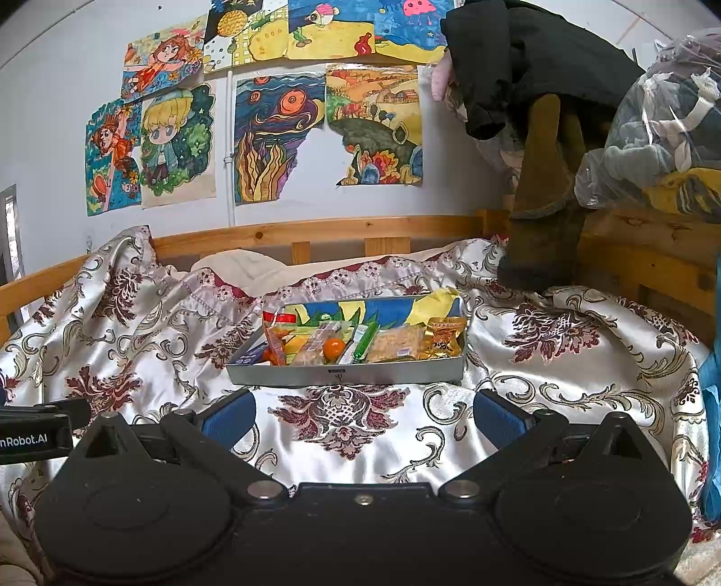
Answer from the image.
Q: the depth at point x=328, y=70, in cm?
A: Around 76.1 cm
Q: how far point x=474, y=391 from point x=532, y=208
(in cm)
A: Around 30.1 cm
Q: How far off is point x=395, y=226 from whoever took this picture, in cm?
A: Around 85.3 cm
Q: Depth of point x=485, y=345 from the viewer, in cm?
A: Around 48.4 cm
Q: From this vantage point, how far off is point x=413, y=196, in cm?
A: Around 89.2 cm
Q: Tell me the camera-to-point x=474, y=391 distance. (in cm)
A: Around 41.6 cm
